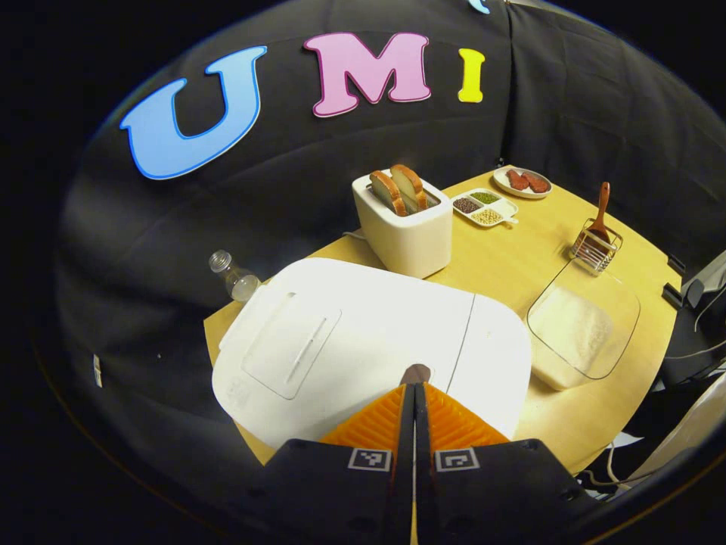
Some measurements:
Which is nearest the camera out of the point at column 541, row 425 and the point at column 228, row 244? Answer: The point at column 541, row 425.
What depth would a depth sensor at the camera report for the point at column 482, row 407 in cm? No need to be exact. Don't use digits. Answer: Thirteen centimetres.
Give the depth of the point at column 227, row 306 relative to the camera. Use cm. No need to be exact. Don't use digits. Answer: Fifty-seven centimetres.
